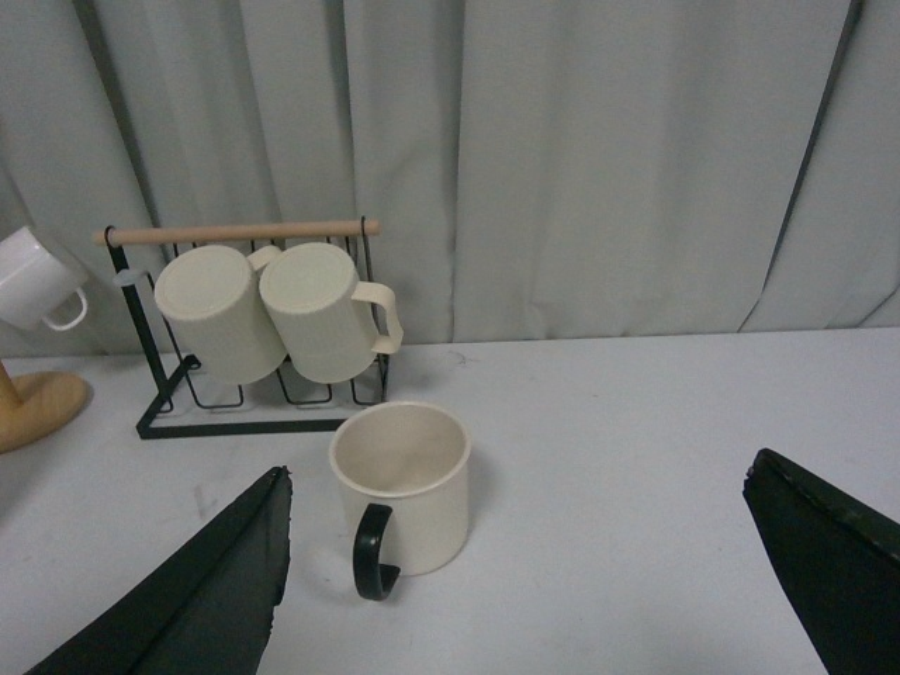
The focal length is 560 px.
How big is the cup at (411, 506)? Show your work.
True size: about 11.9 cm
Edges: (390, 402), (425, 572)
Size in the image = sqrt((425 - 390)^2 + (572 - 402)^2) = 174 px
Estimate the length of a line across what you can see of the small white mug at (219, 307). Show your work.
True size: about 11.9 cm
Edges: (215, 244), (224, 382)
Size in the image = sqrt((224 - 215)^2 + (382 - 244)^2) = 138 px
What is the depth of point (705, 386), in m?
0.561
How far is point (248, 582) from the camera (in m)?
0.085
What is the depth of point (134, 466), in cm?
48.1
